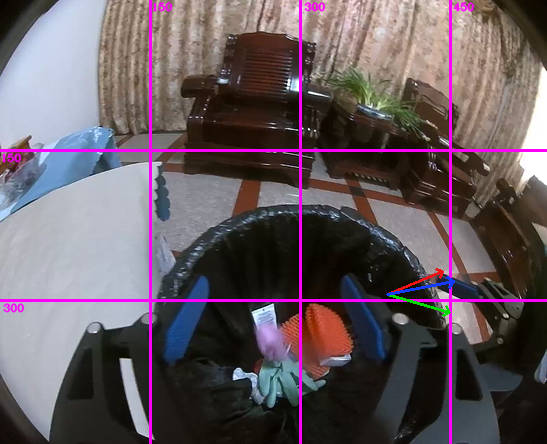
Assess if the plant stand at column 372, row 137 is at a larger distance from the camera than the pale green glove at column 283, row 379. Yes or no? yes
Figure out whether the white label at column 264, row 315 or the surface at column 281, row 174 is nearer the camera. Comparing the surface at column 281, row 174 and the white label at column 264, row 315, the smaller distance from the camera belongs to the white label at column 264, row 315.
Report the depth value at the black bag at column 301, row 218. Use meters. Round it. Seen from the camera, the black bag at column 301, row 218 lies at a depth of 0.3 m.
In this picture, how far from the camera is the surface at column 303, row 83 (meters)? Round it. The surface at column 303, row 83 lies at roughly 1.3 m from the camera.
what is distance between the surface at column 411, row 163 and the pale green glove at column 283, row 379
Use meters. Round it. A string stretched from the surface at column 411, row 163 to the pale green glove at column 283, row 379 would measure 1.7 m.
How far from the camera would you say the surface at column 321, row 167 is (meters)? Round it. The distance between the lens and the surface at column 321, row 167 is 1.5 m.
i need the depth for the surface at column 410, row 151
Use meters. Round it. From the lens, the surface at column 410, row 151 is about 1.3 m away.
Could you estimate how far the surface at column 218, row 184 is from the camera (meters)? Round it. From where the picture was taken, the surface at column 218, row 184 is about 1.2 m away.
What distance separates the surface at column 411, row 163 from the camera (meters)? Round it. Relative to the camera, the surface at column 411, row 163 sits at a depth of 1.3 m.
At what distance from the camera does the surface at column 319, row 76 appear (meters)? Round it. In this image, the depth of the surface at column 319, row 76 is roughly 1.4 m.
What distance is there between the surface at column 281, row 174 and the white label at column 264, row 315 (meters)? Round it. The Euclidean distance from the surface at column 281, row 174 to the white label at column 264, row 315 measures 1.1 m.
